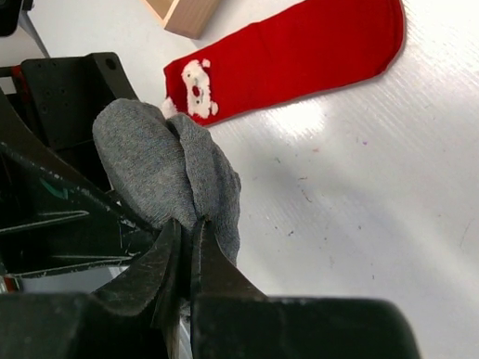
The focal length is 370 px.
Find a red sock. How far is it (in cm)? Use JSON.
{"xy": [340, 38], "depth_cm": 28.5}
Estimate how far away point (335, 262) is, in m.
0.31
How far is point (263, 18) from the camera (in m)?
0.34
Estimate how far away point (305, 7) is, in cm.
30.1
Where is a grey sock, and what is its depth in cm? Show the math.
Position in the image: (166, 168)
Endpoints: (94, 137), (239, 202)
Span in pixels = sqrt((239 - 94)^2 + (202 - 137)^2) = 159 px
True span ≈ 6.7 cm
Depth = focal length * true span / span in pixels = 370 * 6.7 / 159 = 15.6 cm
